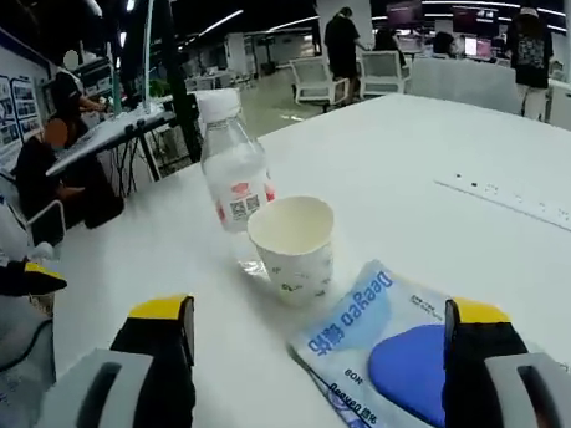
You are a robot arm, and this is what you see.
Query: So how long's the paper cup in centimeters? Spell it out.
Result: Nine centimetres.
Query: I need the width of the paper cup. Answer in centimeters. Spell it out.
Result: Five centimetres.
Query: please estimate depth for the paper cup
Answer in centimeters. Spell it out.
Result: Twenty centimetres.
